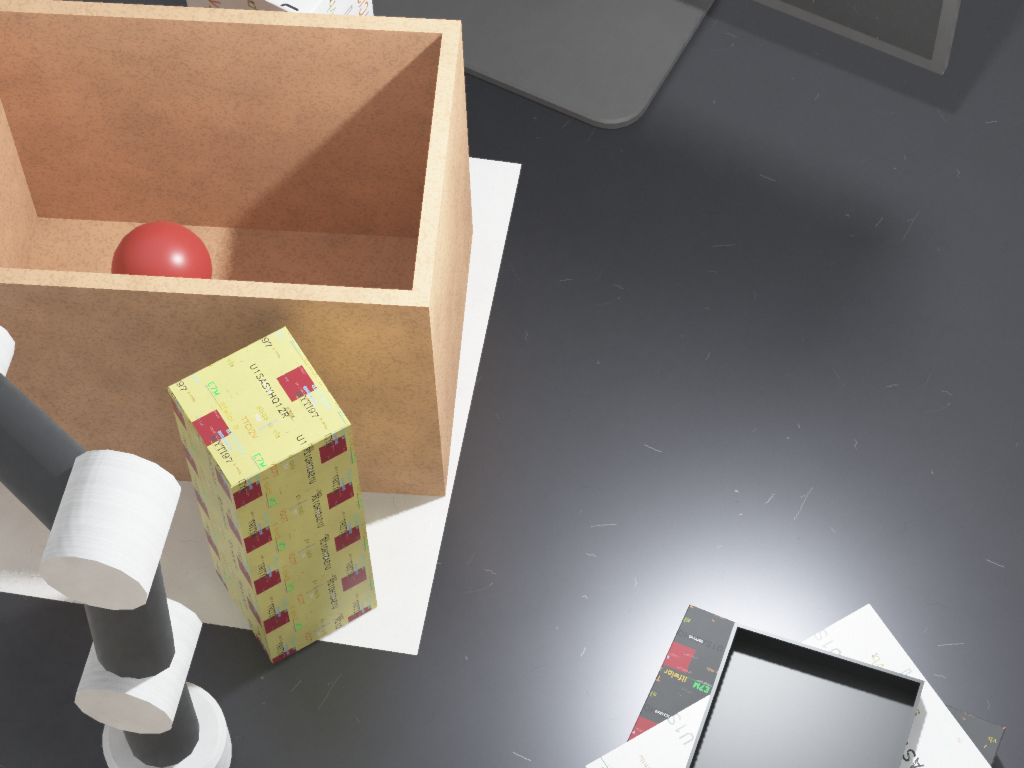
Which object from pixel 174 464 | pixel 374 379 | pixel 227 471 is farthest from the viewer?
pixel 174 464

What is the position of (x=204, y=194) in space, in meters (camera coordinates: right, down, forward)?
(-0.200, -0.123, 1.665)

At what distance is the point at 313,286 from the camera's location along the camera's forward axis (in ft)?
4.633

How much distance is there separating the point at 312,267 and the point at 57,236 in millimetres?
172

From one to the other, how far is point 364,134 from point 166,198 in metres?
0.159

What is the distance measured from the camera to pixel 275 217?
66.19 inches

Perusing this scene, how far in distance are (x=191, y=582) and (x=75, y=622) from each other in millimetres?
74

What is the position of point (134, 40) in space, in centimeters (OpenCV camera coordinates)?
(-22.6, -20.5, 153.0)

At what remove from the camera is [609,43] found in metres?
1.760

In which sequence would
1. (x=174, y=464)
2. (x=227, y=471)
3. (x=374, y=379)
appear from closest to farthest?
1. (x=227, y=471)
2. (x=374, y=379)
3. (x=174, y=464)

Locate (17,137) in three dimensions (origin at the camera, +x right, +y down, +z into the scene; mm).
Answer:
(-314, -157, 1626)

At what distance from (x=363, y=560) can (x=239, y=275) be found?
267 millimetres

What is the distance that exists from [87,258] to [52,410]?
17.8 centimetres

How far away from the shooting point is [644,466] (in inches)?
63.06

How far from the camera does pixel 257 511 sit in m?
1.380

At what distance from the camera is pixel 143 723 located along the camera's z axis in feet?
4.552

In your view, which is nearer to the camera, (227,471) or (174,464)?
(227,471)

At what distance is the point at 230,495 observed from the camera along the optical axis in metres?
1.360

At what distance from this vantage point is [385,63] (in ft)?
5.020

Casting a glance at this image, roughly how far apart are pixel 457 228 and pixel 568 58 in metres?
0.239

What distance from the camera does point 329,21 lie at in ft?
4.945

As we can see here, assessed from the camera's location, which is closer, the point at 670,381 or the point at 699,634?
the point at 699,634
